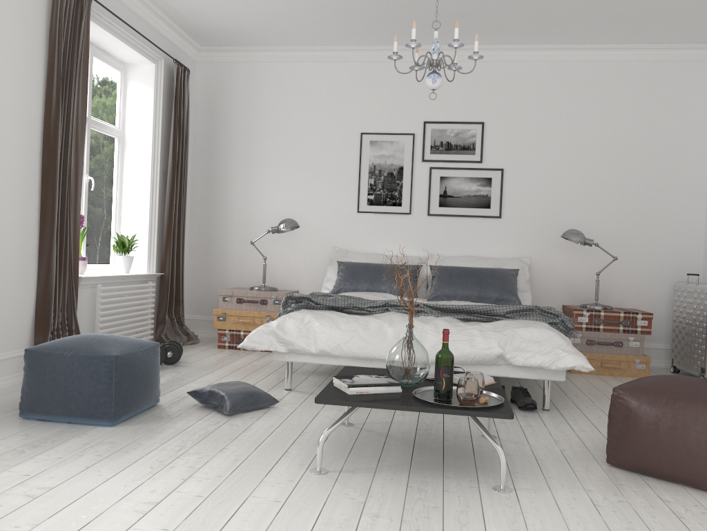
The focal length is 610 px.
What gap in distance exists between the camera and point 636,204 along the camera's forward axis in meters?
5.85

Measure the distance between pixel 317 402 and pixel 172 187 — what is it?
3.87m

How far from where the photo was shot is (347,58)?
6.22m

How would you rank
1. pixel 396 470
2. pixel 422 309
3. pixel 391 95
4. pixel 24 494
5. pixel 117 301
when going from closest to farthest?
pixel 24 494
pixel 396 470
pixel 422 309
pixel 117 301
pixel 391 95

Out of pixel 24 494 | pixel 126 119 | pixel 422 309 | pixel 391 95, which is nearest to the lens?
pixel 24 494

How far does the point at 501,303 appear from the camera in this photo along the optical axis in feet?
17.6

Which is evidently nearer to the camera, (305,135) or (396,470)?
(396,470)

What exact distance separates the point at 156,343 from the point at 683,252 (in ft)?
15.9

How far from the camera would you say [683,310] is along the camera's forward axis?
5378 mm

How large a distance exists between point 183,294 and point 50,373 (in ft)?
10.3

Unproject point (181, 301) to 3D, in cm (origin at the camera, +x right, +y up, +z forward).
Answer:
(-169, -35, 601)

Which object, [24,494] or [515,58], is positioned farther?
[515,58]

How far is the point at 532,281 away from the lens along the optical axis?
5.99 meters

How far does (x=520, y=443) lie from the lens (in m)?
3.12

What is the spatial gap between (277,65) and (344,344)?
144 inches

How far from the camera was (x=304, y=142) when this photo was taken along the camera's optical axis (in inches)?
249

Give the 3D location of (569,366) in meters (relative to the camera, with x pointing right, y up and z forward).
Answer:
(1.26, -0.59, 3.59)

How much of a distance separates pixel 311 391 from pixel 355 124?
3.14 m

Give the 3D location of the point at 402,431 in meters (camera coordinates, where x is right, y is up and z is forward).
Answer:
(0.26, -0.88, 3.25)

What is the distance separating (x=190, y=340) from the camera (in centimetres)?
592

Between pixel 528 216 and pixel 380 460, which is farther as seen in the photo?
pixel 528 216

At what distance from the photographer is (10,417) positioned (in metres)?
3.17

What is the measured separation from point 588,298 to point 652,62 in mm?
2316
